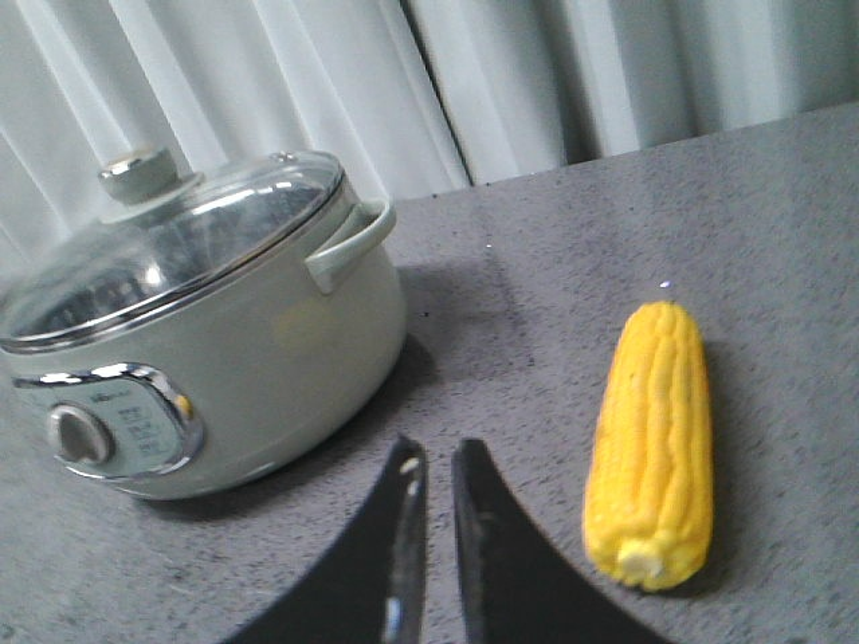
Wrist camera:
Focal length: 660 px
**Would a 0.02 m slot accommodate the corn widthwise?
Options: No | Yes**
No

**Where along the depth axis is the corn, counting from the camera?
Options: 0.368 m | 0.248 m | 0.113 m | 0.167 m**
0.248 m

